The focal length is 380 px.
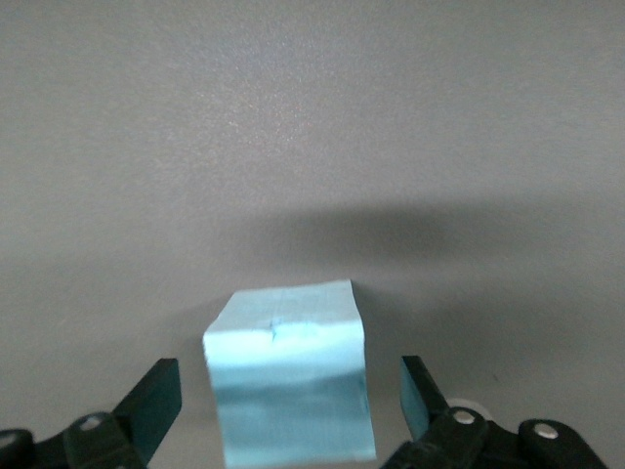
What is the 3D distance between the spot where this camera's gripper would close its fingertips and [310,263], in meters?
0.056

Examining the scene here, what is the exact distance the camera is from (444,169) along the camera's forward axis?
18.1cm

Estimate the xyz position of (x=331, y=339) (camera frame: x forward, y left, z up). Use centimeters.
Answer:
(13.9, -0.6, -3.7)

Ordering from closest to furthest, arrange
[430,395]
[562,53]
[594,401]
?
1. [430,395]
2. [562,53]
3. [594,401]

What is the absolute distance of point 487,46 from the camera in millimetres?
172

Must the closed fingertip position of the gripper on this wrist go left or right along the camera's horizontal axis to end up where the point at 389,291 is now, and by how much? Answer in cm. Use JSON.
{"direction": "right", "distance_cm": 4.7}

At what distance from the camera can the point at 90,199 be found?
187mm

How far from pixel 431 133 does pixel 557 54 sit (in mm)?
66

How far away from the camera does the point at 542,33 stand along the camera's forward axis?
0.561 feet

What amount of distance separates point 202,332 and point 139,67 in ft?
0.437

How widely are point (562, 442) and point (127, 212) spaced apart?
0.193m

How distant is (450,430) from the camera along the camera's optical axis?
0.329ft

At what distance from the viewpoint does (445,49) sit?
0.567 feet

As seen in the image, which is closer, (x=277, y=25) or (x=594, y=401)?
(x=277, y=25)

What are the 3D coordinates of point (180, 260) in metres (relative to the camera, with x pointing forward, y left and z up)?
(0.191, 0.068, -0.011)

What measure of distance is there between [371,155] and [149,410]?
138 mm

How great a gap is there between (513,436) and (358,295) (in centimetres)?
9.6

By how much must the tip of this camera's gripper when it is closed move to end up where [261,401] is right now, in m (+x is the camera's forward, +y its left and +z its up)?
(-0.022, 0.010, 0.001)

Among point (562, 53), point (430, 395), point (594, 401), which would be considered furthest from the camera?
point (594, 401)

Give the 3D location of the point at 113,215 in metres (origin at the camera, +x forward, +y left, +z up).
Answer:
(0.188, 0.101, 0.012)

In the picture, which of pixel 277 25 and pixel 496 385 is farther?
pixel 496 385

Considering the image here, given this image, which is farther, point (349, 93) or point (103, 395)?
point (103, 395)

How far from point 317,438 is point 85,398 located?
5.52 inches

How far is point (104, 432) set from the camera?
10.0cm

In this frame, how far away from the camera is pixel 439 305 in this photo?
7.51 inches

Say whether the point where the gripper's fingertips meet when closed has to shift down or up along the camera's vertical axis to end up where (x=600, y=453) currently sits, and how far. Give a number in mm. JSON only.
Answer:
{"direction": "down", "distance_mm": 52}

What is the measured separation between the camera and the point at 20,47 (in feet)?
0.583
